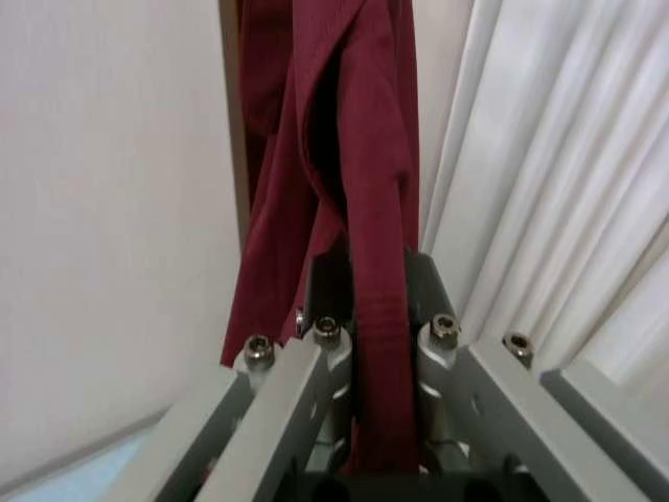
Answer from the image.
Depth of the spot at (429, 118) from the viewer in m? 0.715 m
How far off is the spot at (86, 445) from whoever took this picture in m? 0.615 m
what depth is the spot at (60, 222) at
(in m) 0.435 m
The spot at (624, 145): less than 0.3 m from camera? no
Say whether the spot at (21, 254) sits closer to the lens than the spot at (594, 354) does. yes
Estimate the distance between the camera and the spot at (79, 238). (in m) 0.457 m
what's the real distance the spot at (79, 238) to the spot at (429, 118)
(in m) 0.638 m
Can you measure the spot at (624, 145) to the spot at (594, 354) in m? 0.232 m
